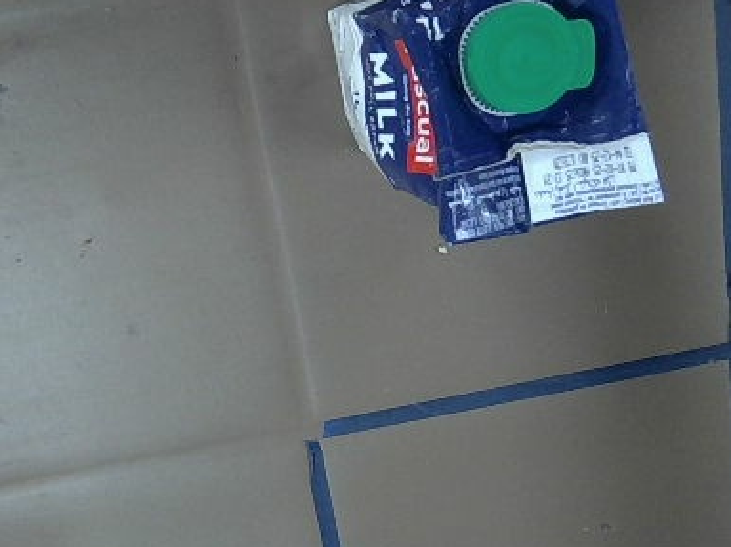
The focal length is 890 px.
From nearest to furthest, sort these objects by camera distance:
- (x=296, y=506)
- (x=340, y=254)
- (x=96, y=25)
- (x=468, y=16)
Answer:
(x=468, y=16) < (x=96, y=25) < (x=340, y=254) < (x=296, y=506)

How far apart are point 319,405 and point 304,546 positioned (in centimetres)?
8.9

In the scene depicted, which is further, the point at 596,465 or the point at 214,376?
the point at 596,465

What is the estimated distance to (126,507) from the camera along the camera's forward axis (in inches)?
19.10

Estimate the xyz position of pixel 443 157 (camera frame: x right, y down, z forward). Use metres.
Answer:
(0.023, -0.034, 0.267)

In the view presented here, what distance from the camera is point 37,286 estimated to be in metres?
0.444

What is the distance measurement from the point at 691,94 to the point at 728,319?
124mm

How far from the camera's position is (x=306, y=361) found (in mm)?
475

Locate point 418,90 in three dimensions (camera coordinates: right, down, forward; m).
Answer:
(0.016, -0.055, 0.270)

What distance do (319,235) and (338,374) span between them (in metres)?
0.078

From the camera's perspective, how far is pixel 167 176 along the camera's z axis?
43.8 cm

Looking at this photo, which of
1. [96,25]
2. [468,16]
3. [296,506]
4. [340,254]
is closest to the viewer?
[468,16]

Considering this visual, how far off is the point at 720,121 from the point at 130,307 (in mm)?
315

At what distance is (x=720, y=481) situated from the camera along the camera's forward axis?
0.527 metres

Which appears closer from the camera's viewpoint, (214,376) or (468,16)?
(468,16)

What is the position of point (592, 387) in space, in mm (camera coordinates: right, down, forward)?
(124, 63, 500)

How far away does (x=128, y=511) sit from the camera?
0.486 metres

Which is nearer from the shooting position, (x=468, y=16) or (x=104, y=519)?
(x=468, y=16)

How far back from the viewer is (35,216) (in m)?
0.434

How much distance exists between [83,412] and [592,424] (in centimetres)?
28.2

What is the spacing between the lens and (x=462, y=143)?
267 millimetres

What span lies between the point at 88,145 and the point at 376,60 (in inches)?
7.27

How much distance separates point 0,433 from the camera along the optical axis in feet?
1.520
